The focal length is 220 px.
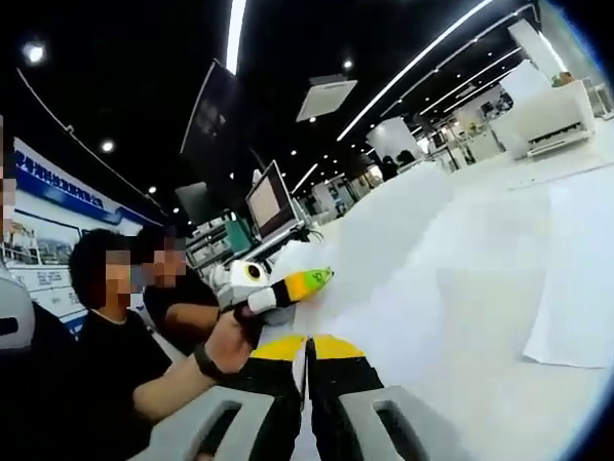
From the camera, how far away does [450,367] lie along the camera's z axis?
10.8 cm

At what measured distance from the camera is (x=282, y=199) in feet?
2.501

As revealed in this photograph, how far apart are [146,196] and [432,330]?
4.402m

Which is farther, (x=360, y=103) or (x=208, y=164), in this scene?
(x=360, y=103)

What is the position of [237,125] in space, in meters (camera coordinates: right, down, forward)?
(-0.255, -0.390, 0.708)

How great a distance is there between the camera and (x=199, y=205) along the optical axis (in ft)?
4.941

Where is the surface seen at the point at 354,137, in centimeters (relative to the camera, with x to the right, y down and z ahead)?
(123.9, -244.0, 519.0)

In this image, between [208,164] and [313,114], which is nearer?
[208,164]

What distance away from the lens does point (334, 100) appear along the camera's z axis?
3.058 m

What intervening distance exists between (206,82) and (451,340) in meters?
0.982

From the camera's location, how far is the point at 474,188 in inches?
18.00

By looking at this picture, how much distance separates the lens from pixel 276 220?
83.8 centimetres

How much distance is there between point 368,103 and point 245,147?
4447 millimetres

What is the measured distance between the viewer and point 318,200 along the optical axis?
208.79 inches

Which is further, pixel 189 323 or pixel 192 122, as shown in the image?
pixel 192 122

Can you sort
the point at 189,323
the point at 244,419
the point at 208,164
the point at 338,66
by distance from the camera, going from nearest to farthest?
the point at 244,419, the point at 189,323, the point at 208,164, the point at 338,66

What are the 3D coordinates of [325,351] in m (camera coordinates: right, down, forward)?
(0.008, 0.052, 0.082)

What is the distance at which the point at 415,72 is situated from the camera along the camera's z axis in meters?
3.363

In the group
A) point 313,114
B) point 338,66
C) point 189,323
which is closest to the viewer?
point 189,323

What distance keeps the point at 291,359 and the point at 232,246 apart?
5.024 ft

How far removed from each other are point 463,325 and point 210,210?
1.680 metres

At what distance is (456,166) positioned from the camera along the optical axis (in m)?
2.874

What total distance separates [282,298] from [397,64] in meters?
4.543
